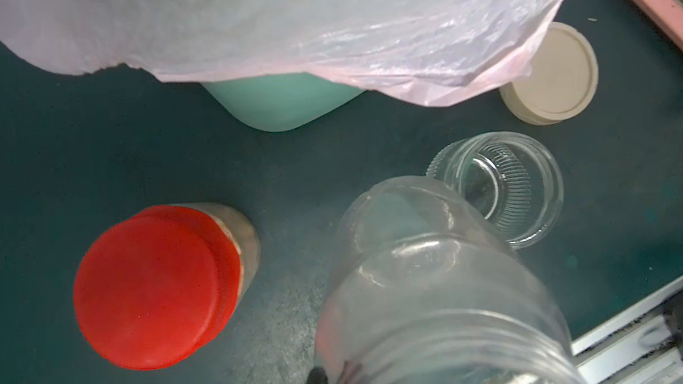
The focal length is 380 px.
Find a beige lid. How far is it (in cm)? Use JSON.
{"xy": [546, 97], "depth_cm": 31.1}
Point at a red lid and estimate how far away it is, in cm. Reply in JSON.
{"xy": [155, 292], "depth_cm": 16.7}
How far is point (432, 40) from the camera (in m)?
0.112
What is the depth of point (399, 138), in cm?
31.6
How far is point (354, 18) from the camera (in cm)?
9.5
